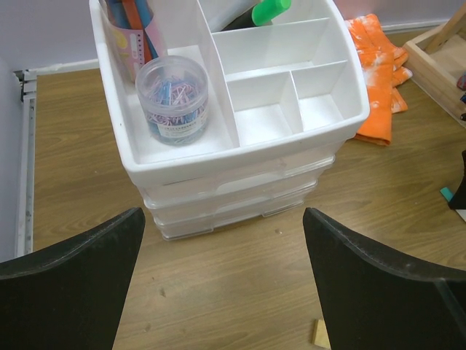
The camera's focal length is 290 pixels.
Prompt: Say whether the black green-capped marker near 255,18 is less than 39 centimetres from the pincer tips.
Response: yes

